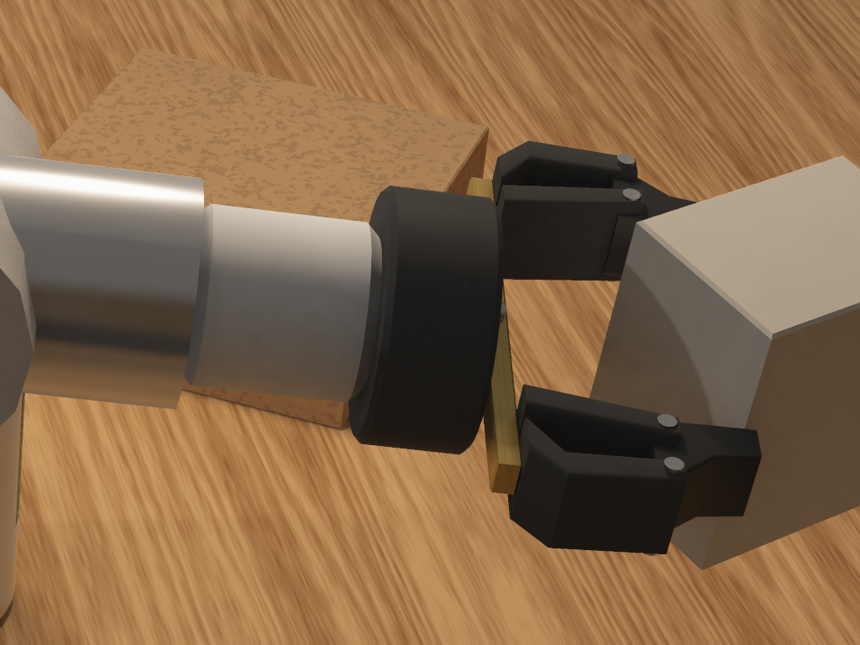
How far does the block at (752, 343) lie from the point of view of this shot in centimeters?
76.3 cm
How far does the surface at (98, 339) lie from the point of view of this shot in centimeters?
76.3 cm
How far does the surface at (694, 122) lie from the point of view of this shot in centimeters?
141.0 cm
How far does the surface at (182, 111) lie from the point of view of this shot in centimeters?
128.2 cm
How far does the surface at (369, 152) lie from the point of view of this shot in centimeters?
126.9 cm
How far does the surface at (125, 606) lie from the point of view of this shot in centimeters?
107.3 cm
